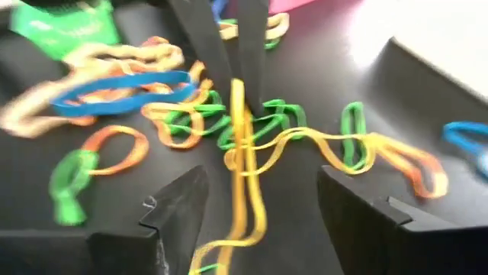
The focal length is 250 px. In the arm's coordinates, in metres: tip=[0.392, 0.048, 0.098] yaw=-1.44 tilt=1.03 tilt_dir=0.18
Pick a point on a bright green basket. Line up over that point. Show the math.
Bright green basket: pixel (59, 27)
Where the gripper would land: (268, 244)
Error right in the picture ≈ -0.254 m
Error up in the picture ≈ 0.255 m
Picture right, in the arm's axes = (cos(yaw), sin(yaw)) = (cos(-1.44), sin(-1.44)) = (0.130, -0.991)
Picture up, in the arm's axes = (-sin(yaw), cos(yaw)) = (0.991, 0.130)
Move = error right × picture right + error up × picture up = -0.254 × (0.130, -0.991) + 0.255 × (0.991, 0.130) = (0.220, 0.285) m
New position = tip + move = (0.392, 0.048) + (0.220, 0.285) = (0.612, 0.333) m
Length of the move = √(0.220² + 0.285²) = 0.360 m
Lined up before moving (within 0.02 m)? 0.360 ≥ 0.02, so no
